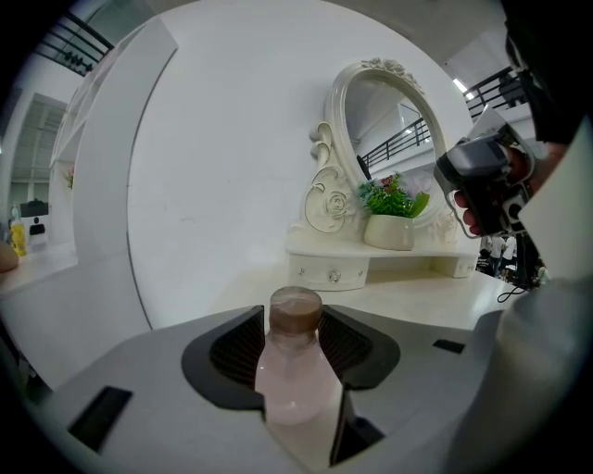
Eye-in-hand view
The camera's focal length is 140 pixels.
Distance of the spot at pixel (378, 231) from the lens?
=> approximately 297 millimeters
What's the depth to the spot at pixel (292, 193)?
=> approximately 388 millimeters
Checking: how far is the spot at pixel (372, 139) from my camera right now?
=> approximately 366 millimeters
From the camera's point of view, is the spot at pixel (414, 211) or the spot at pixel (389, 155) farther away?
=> the spot at pixel (389, 155)
